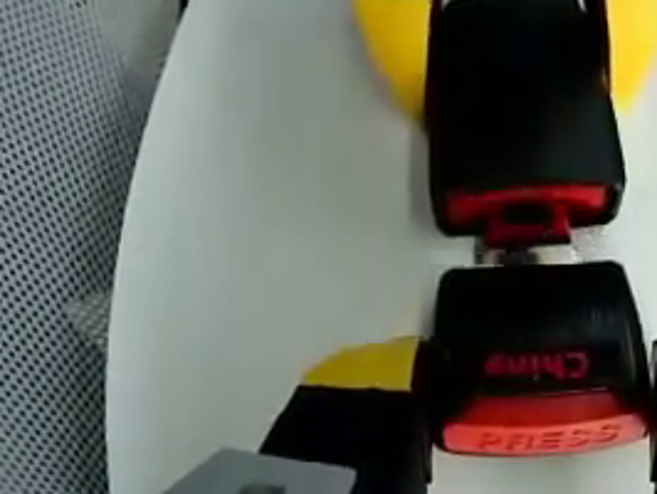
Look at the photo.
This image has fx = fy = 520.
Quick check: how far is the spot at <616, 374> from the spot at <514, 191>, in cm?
Approx. 5.0cm
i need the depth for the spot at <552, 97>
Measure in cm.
Approx. 12.1cm
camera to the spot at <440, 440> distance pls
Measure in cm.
Approx. 11.8cm
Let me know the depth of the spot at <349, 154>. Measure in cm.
Approx. 16.7cm
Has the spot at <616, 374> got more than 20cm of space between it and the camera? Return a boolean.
False
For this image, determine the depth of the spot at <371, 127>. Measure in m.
Approx. 0.168m
